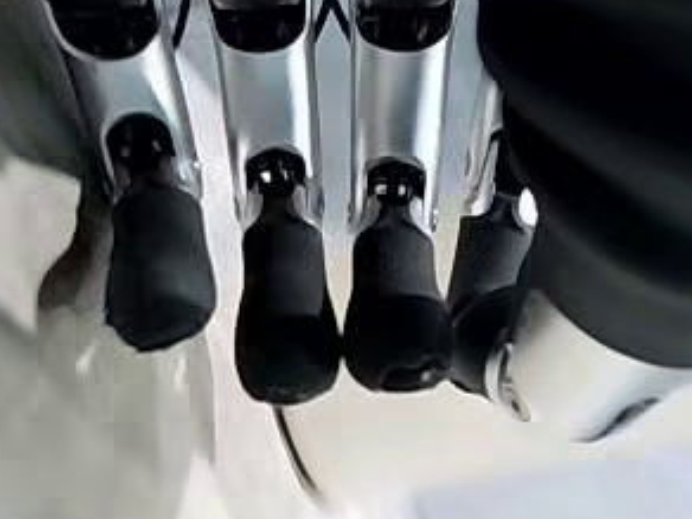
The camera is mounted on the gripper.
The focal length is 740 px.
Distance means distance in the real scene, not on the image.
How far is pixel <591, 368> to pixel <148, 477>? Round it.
about 8 centimeters
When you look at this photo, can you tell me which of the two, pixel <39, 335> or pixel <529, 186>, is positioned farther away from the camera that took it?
pixel <39, 335>
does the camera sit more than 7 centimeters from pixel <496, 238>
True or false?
true
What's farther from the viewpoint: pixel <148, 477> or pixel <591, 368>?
pixel <148, 477>
